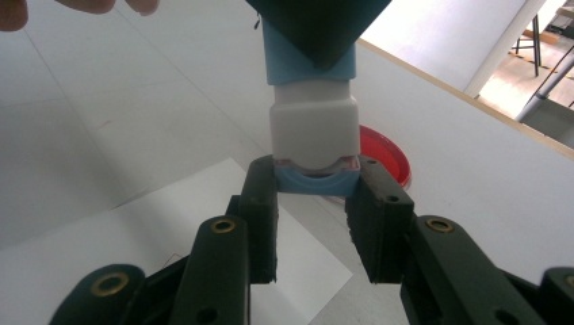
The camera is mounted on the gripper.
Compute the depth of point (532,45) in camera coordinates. 312.2 centimeters
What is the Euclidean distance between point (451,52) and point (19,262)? 169.1 centimeters
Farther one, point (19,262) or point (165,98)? point (165,98)
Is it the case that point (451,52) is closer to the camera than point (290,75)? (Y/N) N
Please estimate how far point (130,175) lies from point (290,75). 13.4 centimeters
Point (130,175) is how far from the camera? 16.8 centimeters
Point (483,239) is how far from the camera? 19.4 centimeters
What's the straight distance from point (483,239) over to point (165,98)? 25.1 centimeters
